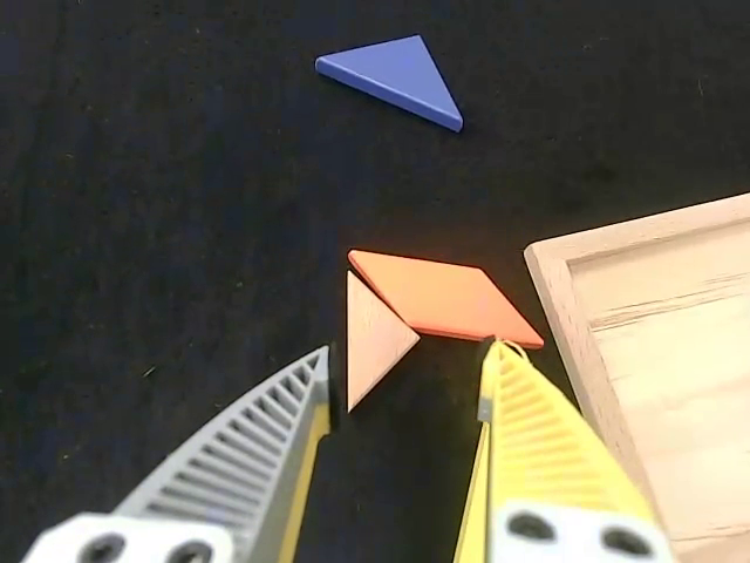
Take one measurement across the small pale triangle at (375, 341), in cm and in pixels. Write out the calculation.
Physical size ≈ 2.4 cm
Opposite edges: (347, 341), (417, 341)
Size in pixels = 417 − 347 = 70 px
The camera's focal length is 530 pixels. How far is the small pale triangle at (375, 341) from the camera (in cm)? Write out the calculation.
Distance from the camera = focal length × physical size / size in pixels = 530 × 2.4 / 70 = 18.2 cm
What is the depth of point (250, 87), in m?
0.219
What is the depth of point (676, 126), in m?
0.231
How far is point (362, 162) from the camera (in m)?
0.212
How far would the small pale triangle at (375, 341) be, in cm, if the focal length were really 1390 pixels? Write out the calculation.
Distance from the camera = focal length × physical size / size in pixels = 1390 × 2.4 / 70 = 47.7 cm
